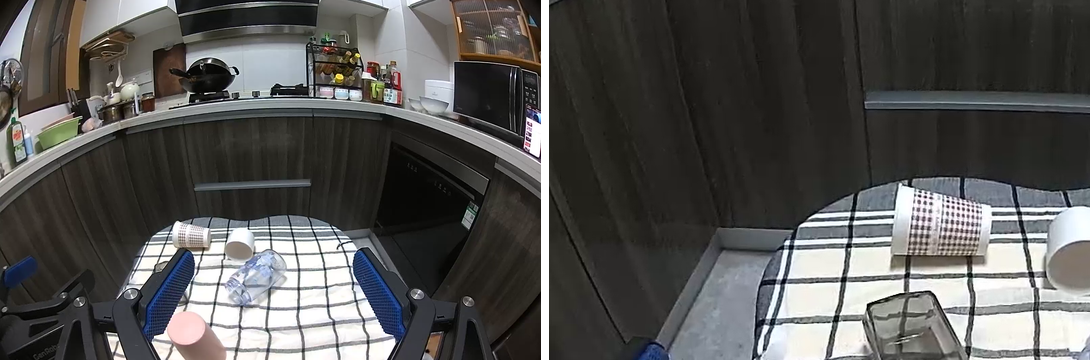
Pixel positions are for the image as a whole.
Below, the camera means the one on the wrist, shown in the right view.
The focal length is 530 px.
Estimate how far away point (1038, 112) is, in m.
0.976
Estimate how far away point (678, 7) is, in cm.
94.2
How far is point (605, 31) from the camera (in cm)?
75.9
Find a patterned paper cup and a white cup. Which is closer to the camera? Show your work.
Patterned paper cup: at (941, 222), depth ~ 49.8 cm
White cup: at (1082, 250), depth ~ 44.4 cm
Depths: 44.4 < 49.8
Closer: white cup
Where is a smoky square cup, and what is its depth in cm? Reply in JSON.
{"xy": [919, 359], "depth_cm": 35.7}
